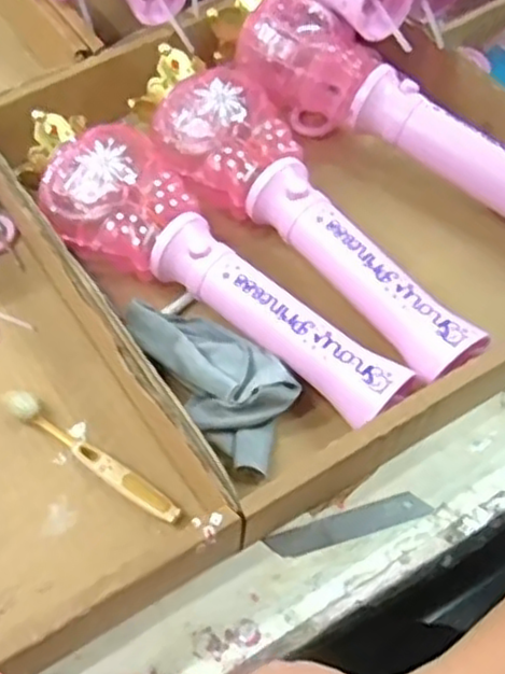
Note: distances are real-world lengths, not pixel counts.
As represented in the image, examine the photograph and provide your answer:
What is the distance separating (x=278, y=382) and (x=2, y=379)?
0.604 ft

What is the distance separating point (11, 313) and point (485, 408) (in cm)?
32.4

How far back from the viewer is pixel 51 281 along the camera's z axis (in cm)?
53.2

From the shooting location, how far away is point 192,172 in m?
0.55

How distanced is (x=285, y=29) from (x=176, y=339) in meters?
0.25

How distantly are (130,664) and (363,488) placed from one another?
17.4 centimetres

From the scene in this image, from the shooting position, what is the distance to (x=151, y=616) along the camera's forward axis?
1.368ft

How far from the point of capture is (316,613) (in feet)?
1.38

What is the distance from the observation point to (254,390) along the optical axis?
18.07 inches

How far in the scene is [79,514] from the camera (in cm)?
44.1

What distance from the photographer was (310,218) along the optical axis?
1.697ft

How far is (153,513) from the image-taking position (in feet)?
1.43

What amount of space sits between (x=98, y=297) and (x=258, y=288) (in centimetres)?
10.1

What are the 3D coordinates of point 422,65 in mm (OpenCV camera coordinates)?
(127, -204, 621)

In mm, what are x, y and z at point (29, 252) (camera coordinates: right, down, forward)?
(-163, -59, 546)

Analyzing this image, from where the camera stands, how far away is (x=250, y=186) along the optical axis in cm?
53.5

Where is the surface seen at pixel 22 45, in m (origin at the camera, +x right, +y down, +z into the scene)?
(-0.205, -0.252, 0.682)

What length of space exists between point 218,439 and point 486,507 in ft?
0.55
